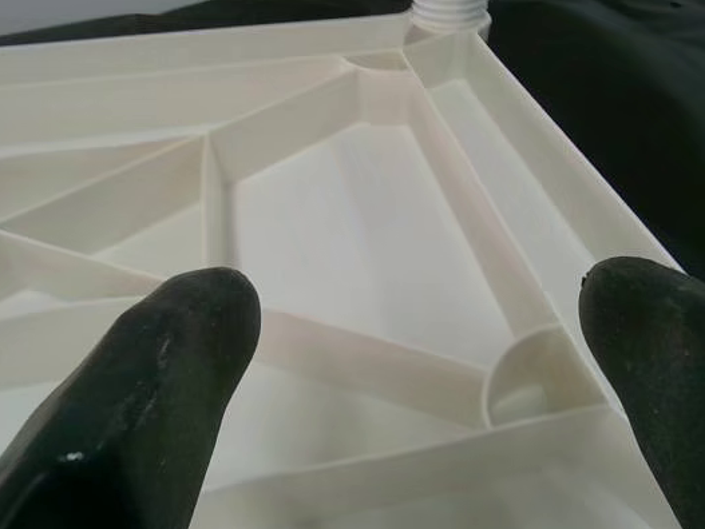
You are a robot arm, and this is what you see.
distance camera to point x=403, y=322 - 0.189 metres
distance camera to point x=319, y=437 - 0.159 metres
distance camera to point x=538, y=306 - 0.175 metres
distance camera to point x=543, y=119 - 0.243 metres
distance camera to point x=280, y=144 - 0.273 metres
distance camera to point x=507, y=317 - 0.186 metres
